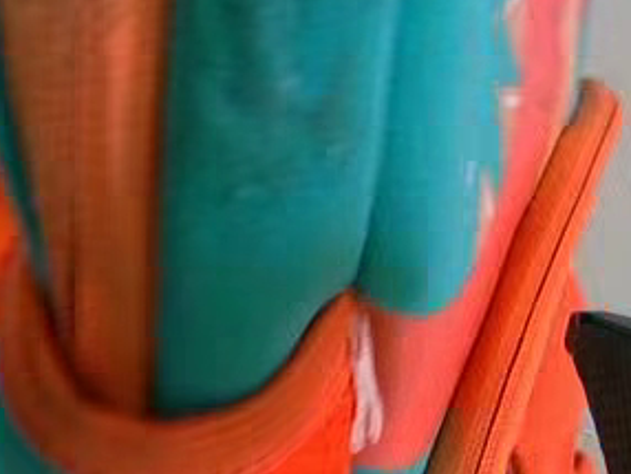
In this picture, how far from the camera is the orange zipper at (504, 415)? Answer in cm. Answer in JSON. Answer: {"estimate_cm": 14}
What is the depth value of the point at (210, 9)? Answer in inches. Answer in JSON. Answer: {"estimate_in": 3}
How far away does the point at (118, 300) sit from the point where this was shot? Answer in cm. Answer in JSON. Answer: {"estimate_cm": 9}
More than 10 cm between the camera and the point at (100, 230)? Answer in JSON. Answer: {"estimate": false}
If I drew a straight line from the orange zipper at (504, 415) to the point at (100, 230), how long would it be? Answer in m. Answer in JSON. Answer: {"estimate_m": 0.08}
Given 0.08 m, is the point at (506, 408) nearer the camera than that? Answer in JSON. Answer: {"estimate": false}
